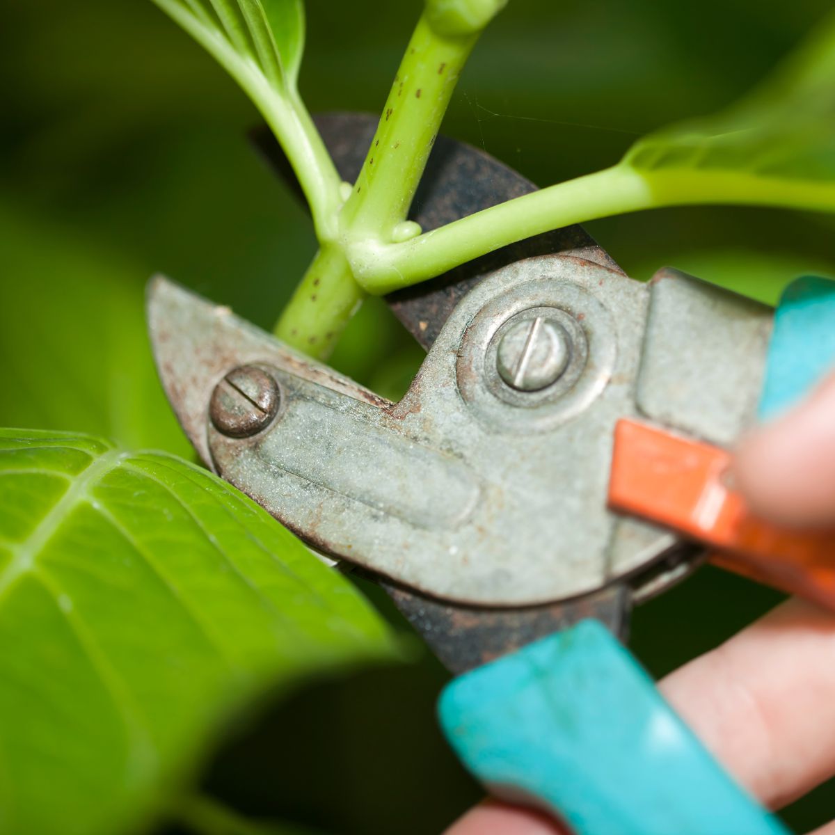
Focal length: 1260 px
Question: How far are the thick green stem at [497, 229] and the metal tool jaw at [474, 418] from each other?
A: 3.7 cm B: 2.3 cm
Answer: B: 2.3 cm

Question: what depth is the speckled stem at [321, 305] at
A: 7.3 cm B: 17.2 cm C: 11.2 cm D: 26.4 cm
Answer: B: 17.2 cm

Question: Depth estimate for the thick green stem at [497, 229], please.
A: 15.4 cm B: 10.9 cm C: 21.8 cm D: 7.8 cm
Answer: A: 15.4 cm

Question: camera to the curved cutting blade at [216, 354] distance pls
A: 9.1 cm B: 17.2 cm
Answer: B: 17.2 cm

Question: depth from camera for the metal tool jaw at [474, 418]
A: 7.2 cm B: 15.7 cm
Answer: B: 15.7 cm

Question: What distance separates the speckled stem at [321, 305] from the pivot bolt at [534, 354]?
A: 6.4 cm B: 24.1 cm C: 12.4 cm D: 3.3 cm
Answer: D: 3.3 cm

